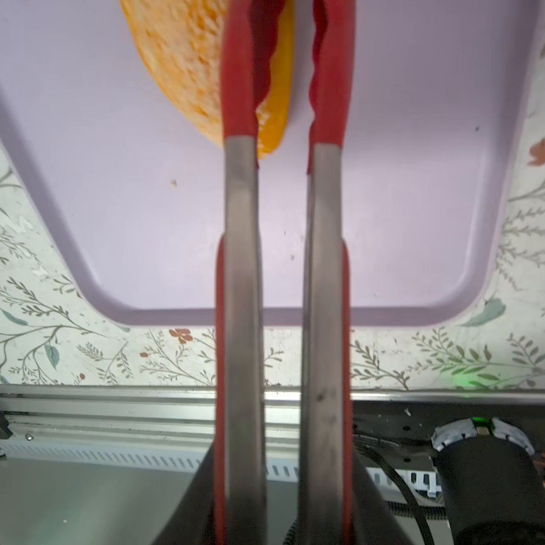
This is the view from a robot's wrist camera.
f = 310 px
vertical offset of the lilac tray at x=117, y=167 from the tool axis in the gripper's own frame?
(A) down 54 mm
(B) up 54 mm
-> (B)
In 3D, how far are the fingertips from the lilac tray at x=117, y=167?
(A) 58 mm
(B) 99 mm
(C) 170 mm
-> (C)
